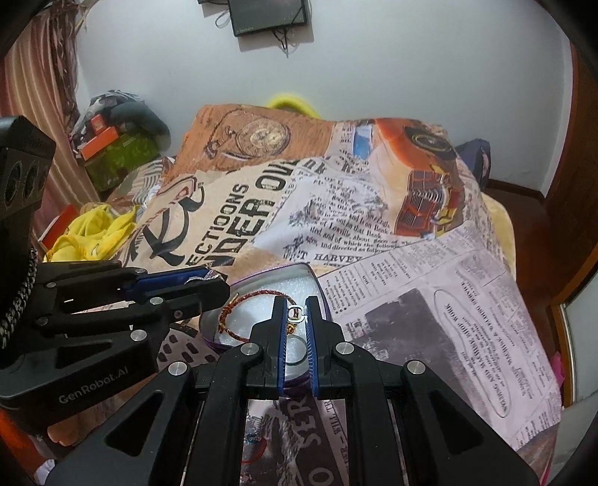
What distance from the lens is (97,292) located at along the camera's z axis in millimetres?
96

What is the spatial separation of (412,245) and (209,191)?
27.1 cm

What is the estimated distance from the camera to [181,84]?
3.559ft

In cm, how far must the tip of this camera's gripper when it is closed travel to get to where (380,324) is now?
8.1

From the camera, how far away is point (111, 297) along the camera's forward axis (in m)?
0.10

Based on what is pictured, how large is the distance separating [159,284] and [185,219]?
182 mm

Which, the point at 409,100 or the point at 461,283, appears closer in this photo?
the point at 461,283

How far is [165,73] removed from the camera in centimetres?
101.7

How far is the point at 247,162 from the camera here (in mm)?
460

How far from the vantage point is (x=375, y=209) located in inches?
10.14

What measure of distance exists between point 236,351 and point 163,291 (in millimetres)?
59

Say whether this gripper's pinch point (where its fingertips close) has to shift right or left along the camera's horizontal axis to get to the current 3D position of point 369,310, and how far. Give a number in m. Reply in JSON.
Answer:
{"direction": "right", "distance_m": 0.062}

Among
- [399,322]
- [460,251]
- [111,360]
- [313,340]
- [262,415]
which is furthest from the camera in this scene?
[460,251]

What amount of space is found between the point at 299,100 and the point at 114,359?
136.7 centimetres

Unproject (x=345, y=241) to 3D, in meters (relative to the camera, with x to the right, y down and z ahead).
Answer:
(0.059, -0.006, 0.246)

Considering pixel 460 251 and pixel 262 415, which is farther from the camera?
pixel 460 251

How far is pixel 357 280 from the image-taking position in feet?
0.66

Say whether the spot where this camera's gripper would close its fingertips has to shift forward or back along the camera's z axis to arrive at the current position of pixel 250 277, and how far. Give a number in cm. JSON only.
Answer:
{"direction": "forward", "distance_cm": 5.9}

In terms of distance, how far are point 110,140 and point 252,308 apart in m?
1.55

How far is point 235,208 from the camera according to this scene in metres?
0.29

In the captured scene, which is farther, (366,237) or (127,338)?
(366,237)

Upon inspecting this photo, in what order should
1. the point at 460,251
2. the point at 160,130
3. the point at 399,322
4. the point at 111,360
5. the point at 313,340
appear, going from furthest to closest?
the point at 160,130 → the point at 460,251 → the point at 399,322 → the point at 313,340 → the point at 111,360

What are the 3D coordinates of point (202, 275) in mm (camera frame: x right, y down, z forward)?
(-58, 18, 142)

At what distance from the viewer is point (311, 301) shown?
0.381 feet

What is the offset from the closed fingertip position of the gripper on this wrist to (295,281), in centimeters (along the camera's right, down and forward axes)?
(0.2, -0.9, 5.6)

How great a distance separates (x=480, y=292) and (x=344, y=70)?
1252 mm

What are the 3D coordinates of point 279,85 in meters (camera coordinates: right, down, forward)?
(-0.070, -0.906, 1.063)
